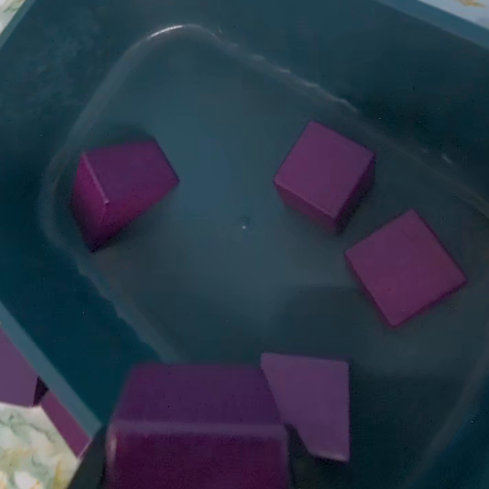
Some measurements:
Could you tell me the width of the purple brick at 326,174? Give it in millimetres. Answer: 32 mm
